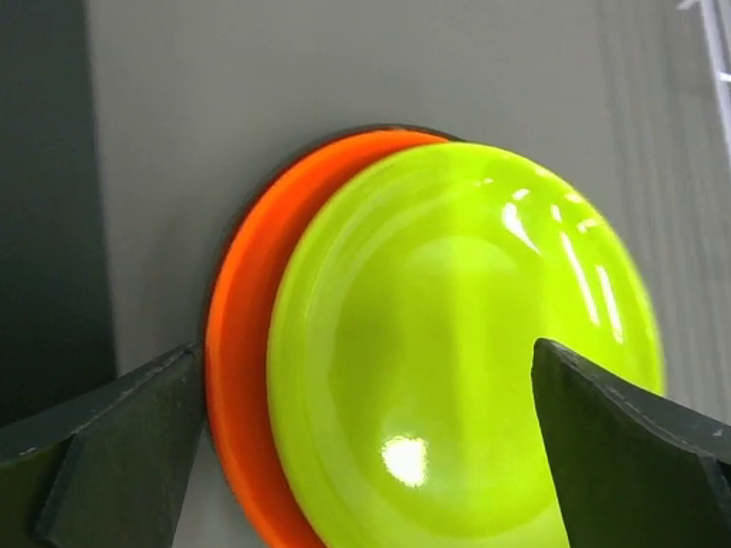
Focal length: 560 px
**Question:** What distance separates the lime green plate at 457,369 from the camera? Roughly is fine. Spell it out.
**Answer:** Nineteen centimetres.

**Question:** Which has the larger depth value, the surface at 707,450 or the orange plate at 237,412?
**Answer:** The orange plate at 237,412.

**Question:** Work out how far the orange plate at 237,412 is from the surface at 545,296. Roughly is fine. Spell it out.
**Answer:** Twelve centimetres.

**Question:** Who's farther from the camera here, the surface at 71,101 or the surface at 674,182?
**Answer:** The surface at 674,182.

**Question:** I need to know which of the surface at 673,324 and the surface at 545,296 is farther from the camera.
**Answer:** The surface at 673,324.

**Question:** Does the surface at 700,305 fall at a range of less than 21 centimetres from the camera? Reply YES or NO.
**Answer:** NO.

